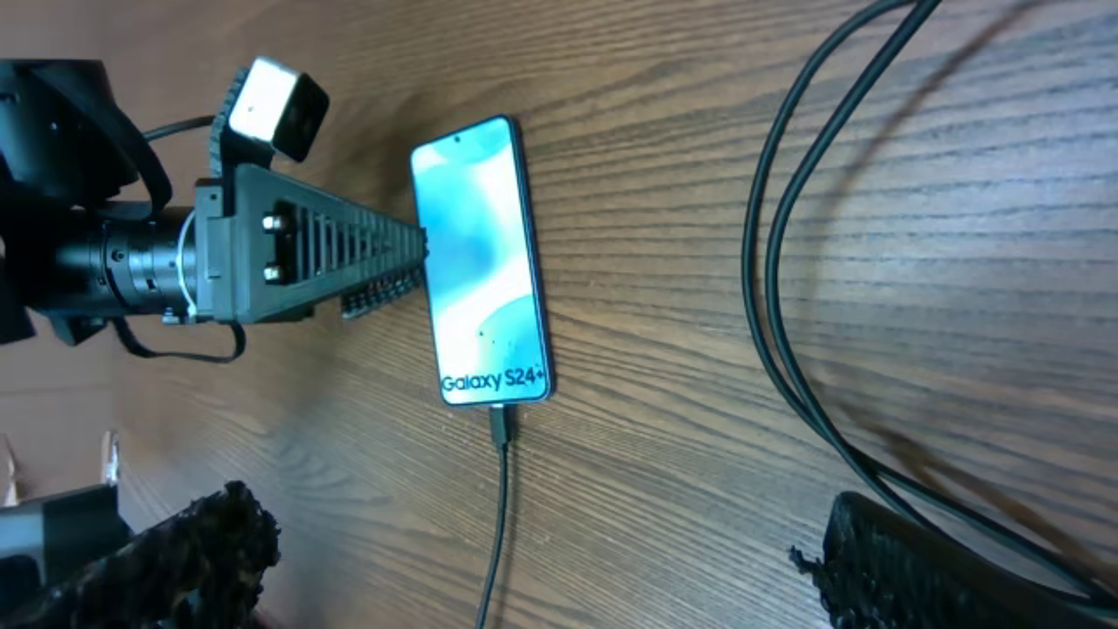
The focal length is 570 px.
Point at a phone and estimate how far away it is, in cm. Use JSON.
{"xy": [467, 166], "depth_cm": 32.8}
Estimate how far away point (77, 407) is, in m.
0.768
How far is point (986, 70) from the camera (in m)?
0.188
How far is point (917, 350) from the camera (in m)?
0.205
